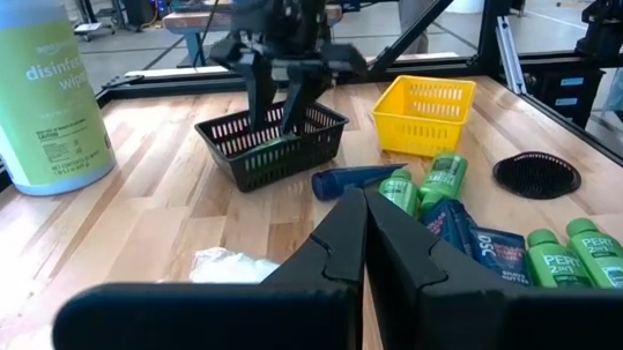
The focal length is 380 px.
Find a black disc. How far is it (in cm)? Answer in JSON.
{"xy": [535, 175], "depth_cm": 41.3}
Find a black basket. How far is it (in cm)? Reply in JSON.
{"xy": [256, 168], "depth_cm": 40.1}
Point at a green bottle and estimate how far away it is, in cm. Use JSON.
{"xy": [615, 273], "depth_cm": 26.3}
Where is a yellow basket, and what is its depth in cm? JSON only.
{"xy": [423, 105], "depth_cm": 56.7}
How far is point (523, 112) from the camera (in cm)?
57.4
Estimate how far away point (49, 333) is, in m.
0.266
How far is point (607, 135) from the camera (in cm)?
222.4
